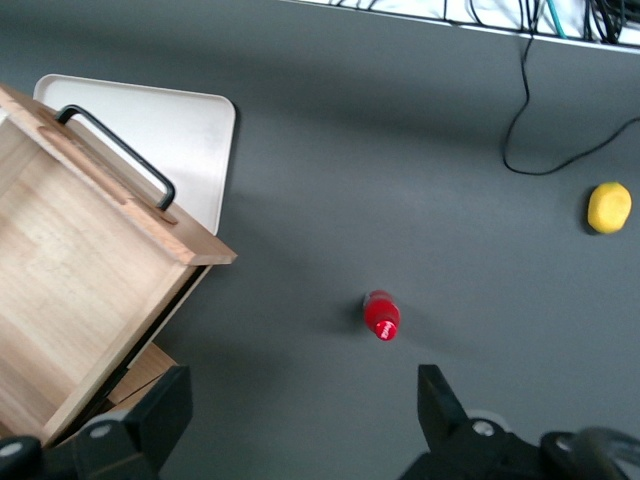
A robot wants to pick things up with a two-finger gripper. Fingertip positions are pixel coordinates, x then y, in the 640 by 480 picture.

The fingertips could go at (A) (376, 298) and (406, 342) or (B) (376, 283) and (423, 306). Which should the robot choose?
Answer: A

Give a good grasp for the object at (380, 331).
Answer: [[362, 326], [402, 313]]

